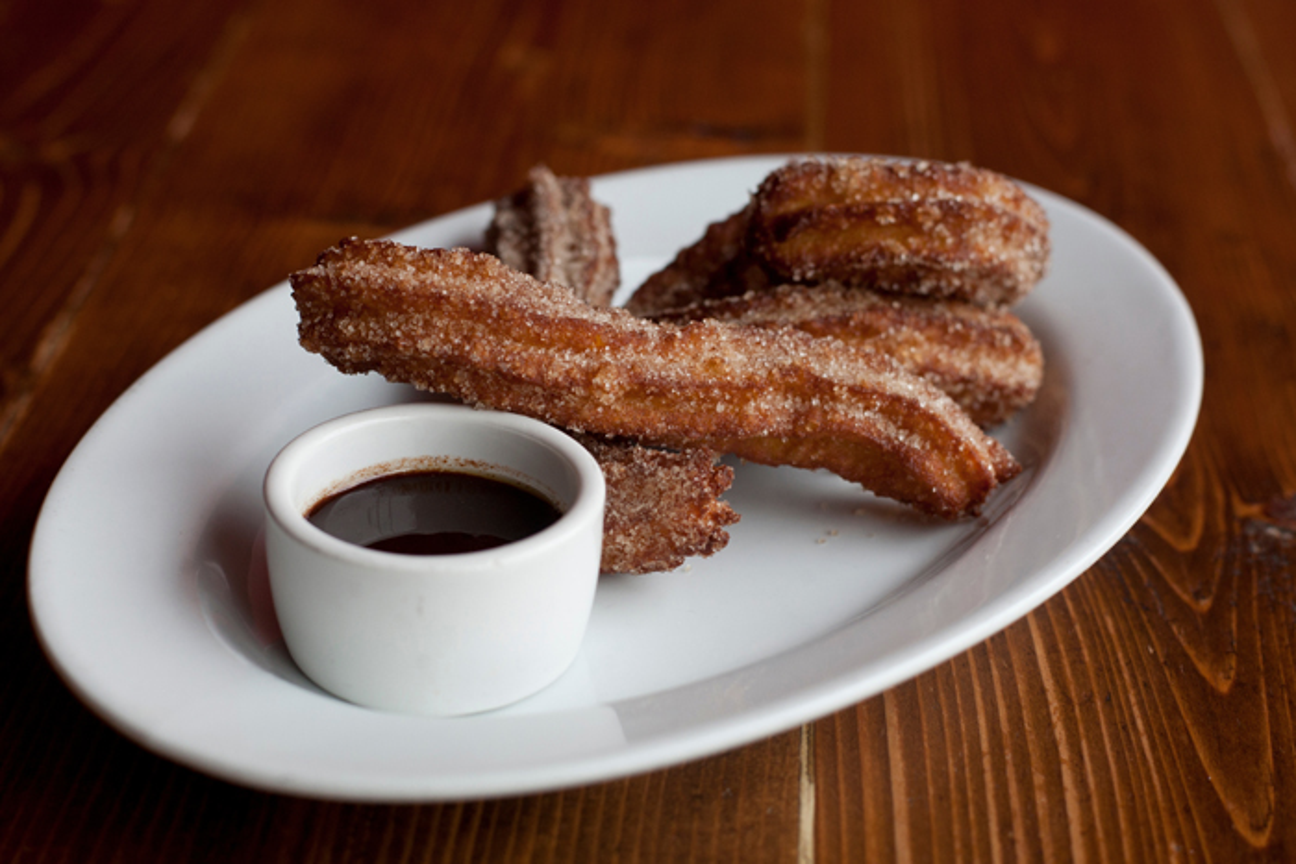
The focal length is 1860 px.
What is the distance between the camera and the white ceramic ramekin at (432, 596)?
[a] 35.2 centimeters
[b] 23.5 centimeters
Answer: [a] 35.2 centimeters
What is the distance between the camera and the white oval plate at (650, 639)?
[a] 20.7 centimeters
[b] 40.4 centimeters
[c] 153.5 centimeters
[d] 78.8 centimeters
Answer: [b] 40.4 centimeters
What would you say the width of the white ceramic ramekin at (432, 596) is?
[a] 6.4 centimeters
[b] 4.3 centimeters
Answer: [a] 6.4 centimeters
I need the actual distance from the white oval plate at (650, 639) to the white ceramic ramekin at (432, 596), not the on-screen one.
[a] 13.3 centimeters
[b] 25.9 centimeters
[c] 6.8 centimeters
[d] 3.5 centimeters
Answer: [c] 6.8 centimeters
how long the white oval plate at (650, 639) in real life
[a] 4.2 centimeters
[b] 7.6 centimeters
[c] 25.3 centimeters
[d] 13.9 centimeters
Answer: [c] 25.3 centimeters
